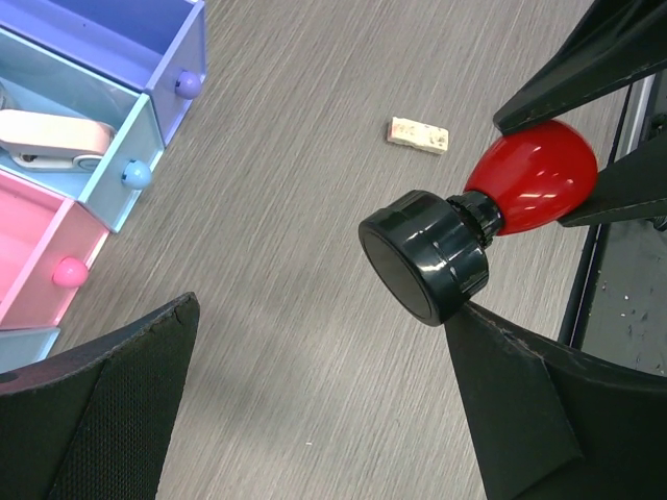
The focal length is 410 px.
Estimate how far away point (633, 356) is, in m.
0.385
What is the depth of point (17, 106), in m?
0.278
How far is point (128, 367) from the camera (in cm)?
9.7
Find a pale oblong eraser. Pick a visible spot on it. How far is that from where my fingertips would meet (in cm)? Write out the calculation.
Where the fingertips would meet: at (325, 302), depth: about 14.9 cm
Pale oblong eraser: at (406, 132), depth: about 35.5 cm
Ahead = object depth - fingertip depth = 35.5 - 14.9 = 20.6 cm
Right of the fingertips: about 6.6 cm
Down from the fingertips: about -12.2 cm
Straight-line distance = sqrt(ahead^2 + right^2 + down^2) = sqrt(20.6^2 + 6.6^2 + (-12.2)^2) = 24.8 cm
